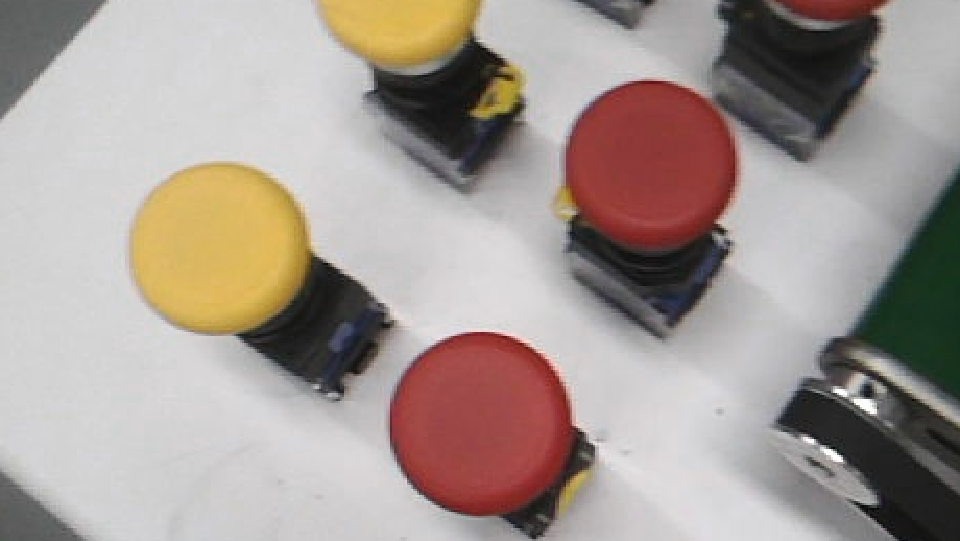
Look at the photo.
The depth of the yellow button at (220, 239) is 217 mm.
The width across the yellow button at (220, 239) works out to 37 mm.
